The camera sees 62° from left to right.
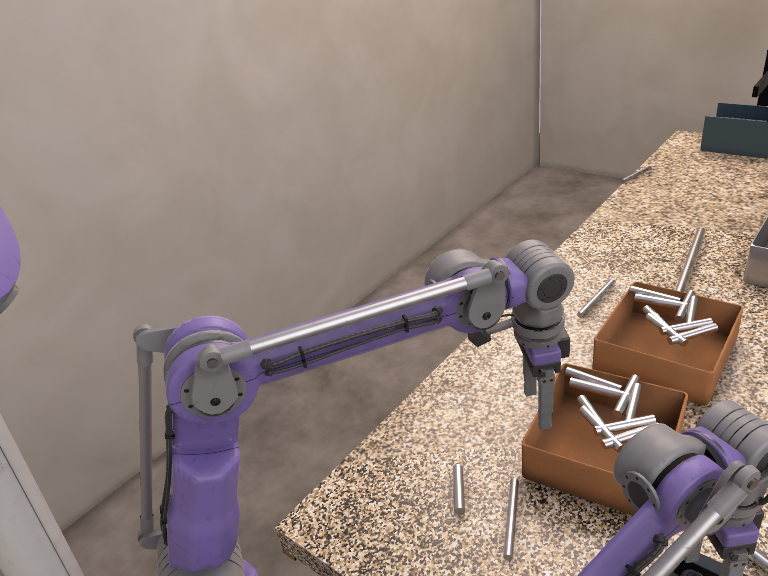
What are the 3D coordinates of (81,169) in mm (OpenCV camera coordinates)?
(-956, -375, 2010)

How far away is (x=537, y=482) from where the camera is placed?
1174mm

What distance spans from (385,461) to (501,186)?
3.202 metres

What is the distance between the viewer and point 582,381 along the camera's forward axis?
1242mm

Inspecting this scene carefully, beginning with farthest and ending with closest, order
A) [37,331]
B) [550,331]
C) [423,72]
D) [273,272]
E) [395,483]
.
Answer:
[423,72]
[273,272]
[37,331]
[395,483]
[550,331]

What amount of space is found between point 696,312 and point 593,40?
9.473ft

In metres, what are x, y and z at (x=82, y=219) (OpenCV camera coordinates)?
(-0.974, -0.221, 2.054)

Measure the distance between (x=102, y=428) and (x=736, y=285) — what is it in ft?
6.908

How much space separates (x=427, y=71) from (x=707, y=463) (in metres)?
2.948

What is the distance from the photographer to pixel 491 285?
71.6 cm

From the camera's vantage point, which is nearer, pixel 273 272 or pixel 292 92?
pixel 292 92

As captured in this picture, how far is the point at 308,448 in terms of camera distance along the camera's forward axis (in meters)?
2.486

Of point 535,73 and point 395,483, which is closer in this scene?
point 395,483

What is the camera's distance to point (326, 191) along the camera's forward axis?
9.547 feet

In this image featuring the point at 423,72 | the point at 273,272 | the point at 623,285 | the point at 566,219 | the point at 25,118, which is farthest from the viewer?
the point at 566,219

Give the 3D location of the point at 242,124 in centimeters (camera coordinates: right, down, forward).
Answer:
(-54.5, -63.0, 244.9)

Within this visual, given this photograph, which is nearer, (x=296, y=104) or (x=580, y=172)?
(x=296, y=104)

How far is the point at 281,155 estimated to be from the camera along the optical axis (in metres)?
2.643

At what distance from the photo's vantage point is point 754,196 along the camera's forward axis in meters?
1.993

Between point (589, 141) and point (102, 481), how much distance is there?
3444 mm

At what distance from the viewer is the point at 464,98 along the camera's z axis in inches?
141.54

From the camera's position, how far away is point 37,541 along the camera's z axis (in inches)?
21.08

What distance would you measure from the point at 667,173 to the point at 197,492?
1993 millimetres
